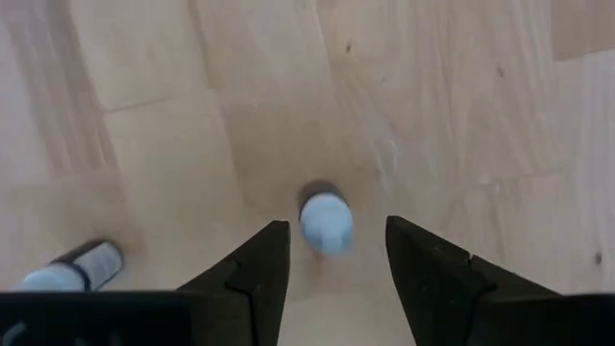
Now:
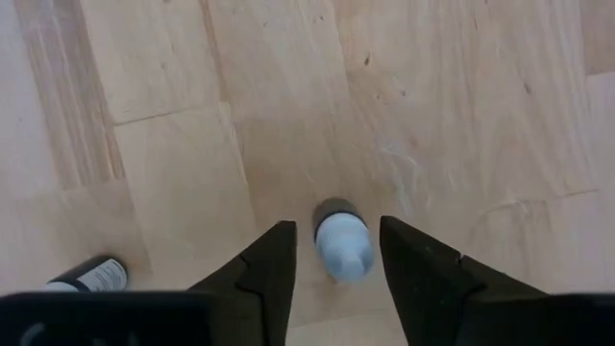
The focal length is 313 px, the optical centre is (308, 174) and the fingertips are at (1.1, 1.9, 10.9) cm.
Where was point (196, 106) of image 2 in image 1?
[184, 93]
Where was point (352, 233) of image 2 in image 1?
[334, 212]
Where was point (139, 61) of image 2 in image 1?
[126, 49]
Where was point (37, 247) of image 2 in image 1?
[33, 232]
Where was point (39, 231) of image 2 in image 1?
[34, 216]
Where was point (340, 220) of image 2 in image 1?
[323, 201]
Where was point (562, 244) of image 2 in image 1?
[532, 221]
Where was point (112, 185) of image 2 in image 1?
[104, 171]
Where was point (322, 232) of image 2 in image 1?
[306, 212]
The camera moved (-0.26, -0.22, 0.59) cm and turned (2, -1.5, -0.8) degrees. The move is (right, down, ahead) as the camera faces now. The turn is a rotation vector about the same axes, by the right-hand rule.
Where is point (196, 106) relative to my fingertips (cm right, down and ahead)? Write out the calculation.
Same point in image 1: (184, 93)
Lens distortion: small
Corrected for the turn = (184, 93) rotated by (-2, 1.5, 0.8) degrees = (195, 104)
Parallax in y = 104 − 106 = -2 px, too small to triangulate
Depth by eye ≈ 12.2 cm
Right of the camera = (x − centre x) × depth / focal length = (196 − 308) × 12.2 / 313 = -4.4 cm
Down from the camera = (y − centre y) × depth / focal length = (106 − 174) × 12.2 / 313 = -2.7 cm
Offset = (right, down, depth) − fingertips = (-4.4, -2.7, 12.2) − (1.1, 1.9, 10.9) = (-5.5, -4.6, 1.3) cm
Is that point where the fingertips would close? no
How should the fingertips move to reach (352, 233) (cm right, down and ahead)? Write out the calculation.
Same point in image 1: (334, 212)
Lens distortion: small
Corrected for the turn = (334, 212) rotated by (-2, 1.5, 0.8) degrees = (342, 224)
Parallax in x = 342 − 352 = -10 px
Pixels from centre = 342 − 308 = 34 px
Depth = (focal length × move right − pixels from centre × move ahead) / parallax = (313 × (-0.26) − 34 × 0.59) / (-10) = (-81.38 − 20.06) / (-10) = -101.44 / (-10) = 10.1 cm
Right of the camera = (x − centre x) × depth / focal length = (352 − 308) × 10.1 / 313 = 1.4 cm
Down from the camera = (y − centre y) × depth / focal length = (233 − 174) × 10.1 / 313 = 1.9 cm
Offset = (right, down, depth) − fingertips = (1.4, 1.9, 10.1) − (1.1, 1.9, 10.9) = (0.3, 0.0, -0.8) cm
Is that point where the fingertips would close? yes
